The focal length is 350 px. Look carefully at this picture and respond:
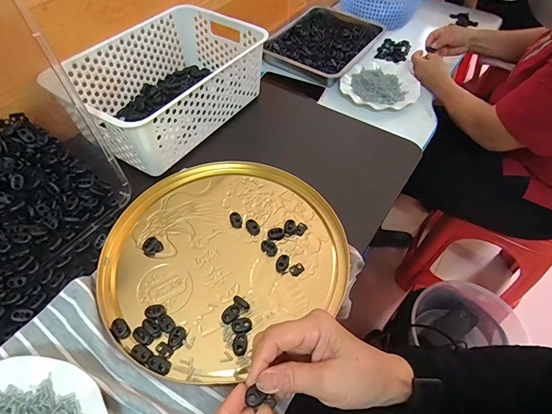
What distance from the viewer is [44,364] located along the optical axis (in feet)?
1.116

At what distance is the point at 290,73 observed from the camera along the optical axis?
2.871 ft

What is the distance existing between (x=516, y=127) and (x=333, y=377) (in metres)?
0.611

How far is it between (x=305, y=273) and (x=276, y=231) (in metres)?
0.067

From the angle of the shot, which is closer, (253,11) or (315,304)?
(315,304)

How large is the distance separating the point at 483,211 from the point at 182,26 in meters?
0.808

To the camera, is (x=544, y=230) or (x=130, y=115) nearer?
(x=130, y=115)

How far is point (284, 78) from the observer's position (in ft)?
2.930

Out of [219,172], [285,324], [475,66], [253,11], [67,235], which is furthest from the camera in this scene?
[475,66]

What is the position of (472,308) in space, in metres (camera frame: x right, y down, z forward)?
(0.448, 0.233, 0.795)

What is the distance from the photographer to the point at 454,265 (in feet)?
4.311

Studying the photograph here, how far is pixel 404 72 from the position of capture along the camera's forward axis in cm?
87.1

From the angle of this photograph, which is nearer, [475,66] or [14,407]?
[14,407]

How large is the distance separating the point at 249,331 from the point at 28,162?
1.196 ft

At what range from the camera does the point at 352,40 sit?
3.116 feet

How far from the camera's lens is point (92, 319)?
37.4cm

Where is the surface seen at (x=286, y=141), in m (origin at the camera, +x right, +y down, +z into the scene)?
(0.021, -0.127, 0.670)

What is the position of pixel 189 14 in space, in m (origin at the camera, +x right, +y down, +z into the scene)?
(-0.159, -0.357, 0.645)

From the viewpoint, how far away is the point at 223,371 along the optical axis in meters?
0.356

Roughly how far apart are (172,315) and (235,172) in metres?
0.224

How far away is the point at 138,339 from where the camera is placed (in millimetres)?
371

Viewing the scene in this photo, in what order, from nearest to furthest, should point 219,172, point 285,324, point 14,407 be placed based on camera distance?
point 285,324 → point 14,407 → point 219,172

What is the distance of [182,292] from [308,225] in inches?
7.09
